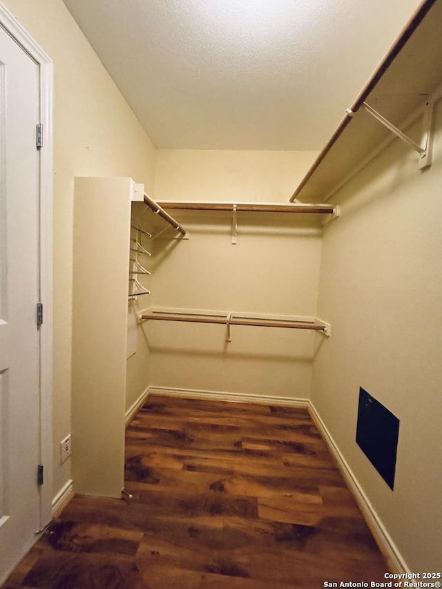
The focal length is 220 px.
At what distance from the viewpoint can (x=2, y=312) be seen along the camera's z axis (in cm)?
94

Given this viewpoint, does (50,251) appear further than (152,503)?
No

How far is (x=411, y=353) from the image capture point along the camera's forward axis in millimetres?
1024

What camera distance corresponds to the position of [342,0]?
1.05 m

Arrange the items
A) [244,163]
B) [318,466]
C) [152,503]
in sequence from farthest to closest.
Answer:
[244,163]
[318,466]
[152,503]

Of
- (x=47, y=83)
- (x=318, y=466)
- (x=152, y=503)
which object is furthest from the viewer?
(x=318, y=466)

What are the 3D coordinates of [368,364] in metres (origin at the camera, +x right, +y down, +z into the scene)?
(0.89, 0.42, 1.36)

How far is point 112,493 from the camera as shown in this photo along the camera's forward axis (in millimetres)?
1347

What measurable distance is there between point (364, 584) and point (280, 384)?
1466 millimetres

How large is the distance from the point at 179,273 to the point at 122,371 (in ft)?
4.37

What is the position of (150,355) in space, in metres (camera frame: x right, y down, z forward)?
(-0.79, 0.69, 2.52)

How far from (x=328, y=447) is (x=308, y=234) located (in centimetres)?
193

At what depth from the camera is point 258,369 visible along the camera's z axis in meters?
2.45

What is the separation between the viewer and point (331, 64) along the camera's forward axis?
1374mm

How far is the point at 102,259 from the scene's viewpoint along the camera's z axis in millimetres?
1286

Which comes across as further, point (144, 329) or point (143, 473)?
point (144, 329)

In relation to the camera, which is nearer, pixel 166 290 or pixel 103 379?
pixel 103 379

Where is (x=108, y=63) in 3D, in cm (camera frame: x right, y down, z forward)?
(-72, -148, 144)

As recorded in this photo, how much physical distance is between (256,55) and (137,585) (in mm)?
2756

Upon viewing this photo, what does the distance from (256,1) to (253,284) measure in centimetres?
187

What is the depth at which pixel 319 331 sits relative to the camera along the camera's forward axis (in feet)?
7.27

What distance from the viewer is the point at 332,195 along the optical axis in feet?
6.75

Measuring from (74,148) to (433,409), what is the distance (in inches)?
83.7
